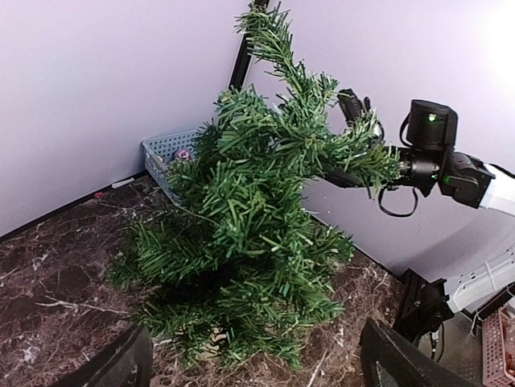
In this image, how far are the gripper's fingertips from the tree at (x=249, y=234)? 3.6in
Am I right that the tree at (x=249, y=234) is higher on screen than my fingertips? yes
